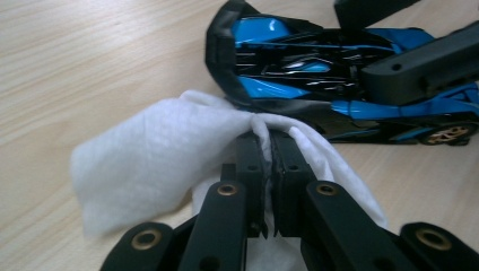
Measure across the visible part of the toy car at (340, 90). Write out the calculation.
Physical size ≈ 5.7 cm
Edges: (333, 141), (350, 30)
Size in the image = sqrt((350 - 333)^2 + (141 - 30)^2) = 112 px
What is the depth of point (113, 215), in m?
0.082
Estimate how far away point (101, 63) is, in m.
0.137
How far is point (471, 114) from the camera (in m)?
0.114
